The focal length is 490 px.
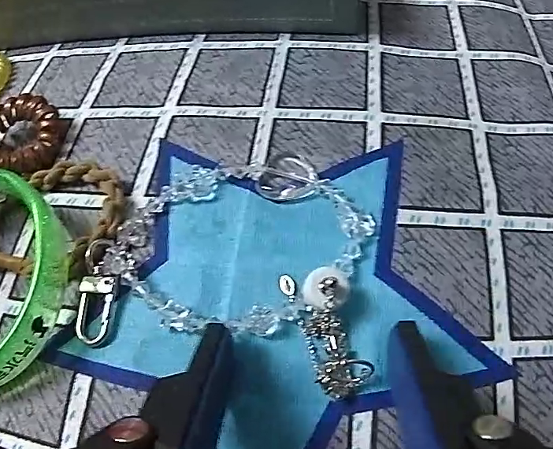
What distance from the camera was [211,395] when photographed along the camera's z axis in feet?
0.317

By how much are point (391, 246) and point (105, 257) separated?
0.087m

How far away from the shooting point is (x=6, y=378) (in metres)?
0.124

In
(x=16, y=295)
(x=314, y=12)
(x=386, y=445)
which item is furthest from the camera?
(x=314, y=12)

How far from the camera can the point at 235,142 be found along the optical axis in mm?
173

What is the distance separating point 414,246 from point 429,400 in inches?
2.62

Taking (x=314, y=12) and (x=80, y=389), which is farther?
(x=314, y=12)

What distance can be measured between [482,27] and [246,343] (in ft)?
0.587

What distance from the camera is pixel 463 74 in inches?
7.35

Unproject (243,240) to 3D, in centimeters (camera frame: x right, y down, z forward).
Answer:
(-1.0, 0.5, 15.0)

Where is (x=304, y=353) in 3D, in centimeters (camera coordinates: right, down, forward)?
(0.7, 3.5, 13.0)

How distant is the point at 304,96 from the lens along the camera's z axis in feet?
0.600

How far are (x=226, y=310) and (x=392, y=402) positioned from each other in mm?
53

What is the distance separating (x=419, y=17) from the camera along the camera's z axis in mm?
211

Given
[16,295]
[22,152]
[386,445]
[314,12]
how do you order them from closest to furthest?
[386,445] < [16,295] < [22,152] < [314,12]

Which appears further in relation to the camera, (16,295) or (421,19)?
(421,19)

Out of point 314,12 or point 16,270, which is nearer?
point 16,270

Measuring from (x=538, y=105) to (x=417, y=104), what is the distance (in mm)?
52

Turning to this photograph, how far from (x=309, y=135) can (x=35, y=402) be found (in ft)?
0.421

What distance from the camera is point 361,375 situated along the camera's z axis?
0.124 m

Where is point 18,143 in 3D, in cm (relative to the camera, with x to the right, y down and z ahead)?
(-10.8, -3.3, 18.0)

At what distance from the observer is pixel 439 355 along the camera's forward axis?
0.126 meters

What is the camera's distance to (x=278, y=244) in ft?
0.487
